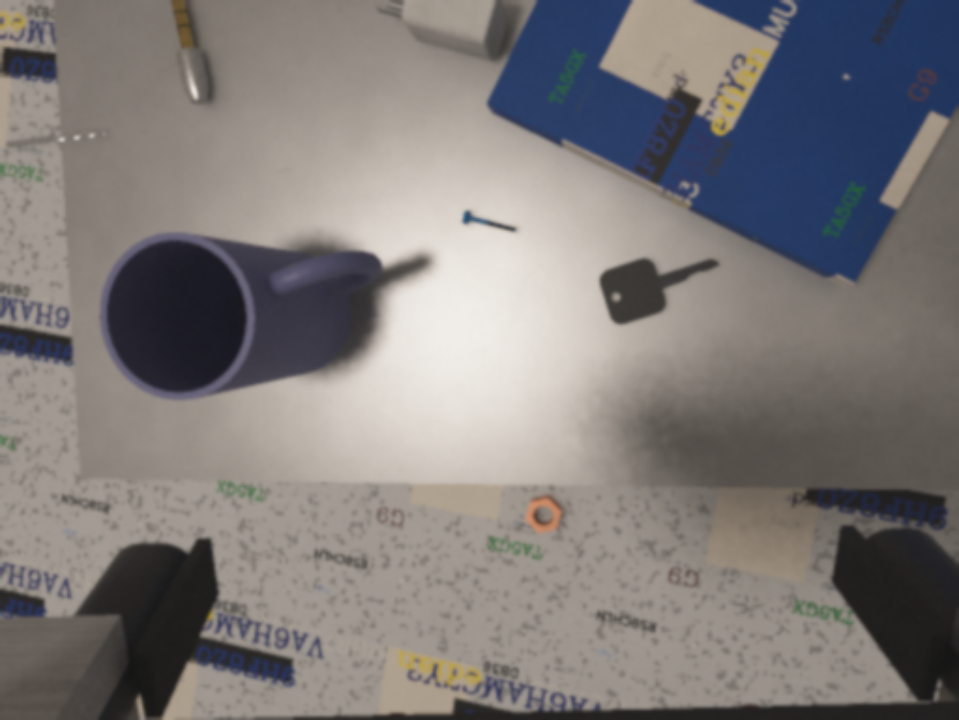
<question>What's the distance between the gripper's fingertips and the bolt located at column 486, row 222?
A. 14.3cm
B. 28.2cm</question>
<answer>B.</answer>
<question>What's the distance between the gripper's fingertips and point column 240, row 310?
A. 61.5cm
B. 17.0cm
C. 32.4cm</question>
<answer>C.</answer>
<question>What's the distance between the gripper's fingertips and the mug located at column 201, row 312?
A. 15.0cm
B. 29.6cm</question>
<answer>B.</answer>
<question>What's the distance between the gripper's fingertips and the plug located at column 454, row 23?
A. 178.7cm
B. 53.8cm
C. 98.1cm
D. 29.5cm</question>
<answer>D.</answer>
